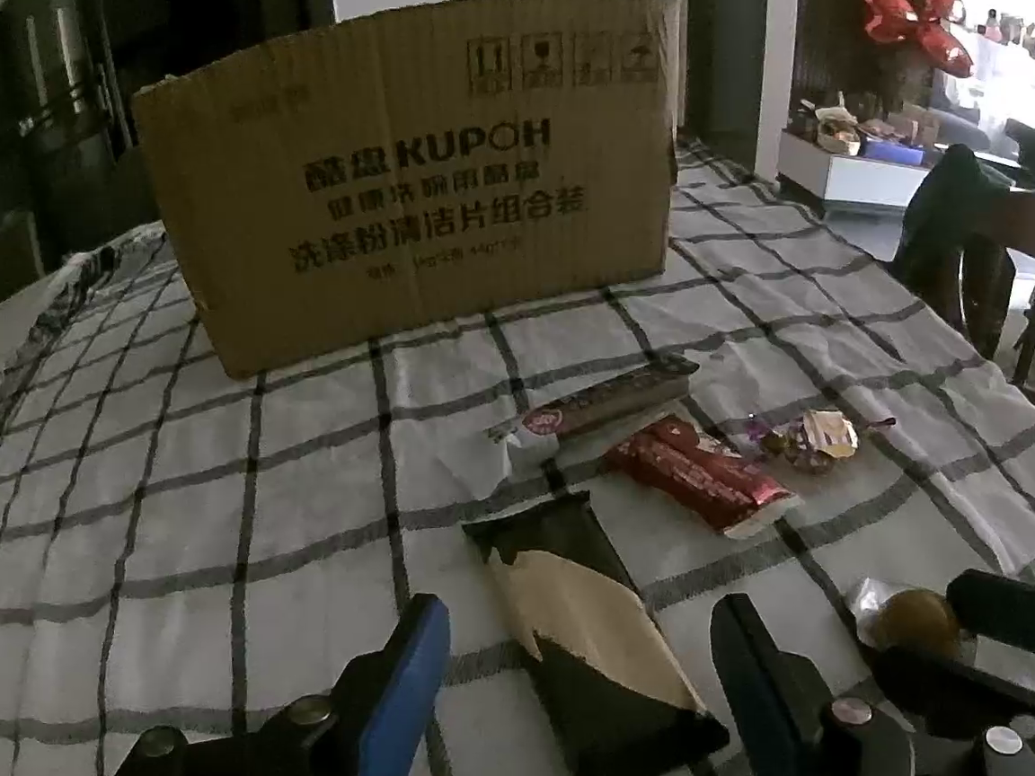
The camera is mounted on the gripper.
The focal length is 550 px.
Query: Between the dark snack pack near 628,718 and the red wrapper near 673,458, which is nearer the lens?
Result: dark snack pack
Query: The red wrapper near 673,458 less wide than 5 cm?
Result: yes
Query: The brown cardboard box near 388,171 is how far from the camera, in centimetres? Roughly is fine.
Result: 19
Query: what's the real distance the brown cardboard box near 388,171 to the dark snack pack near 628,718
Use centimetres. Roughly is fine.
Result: 21
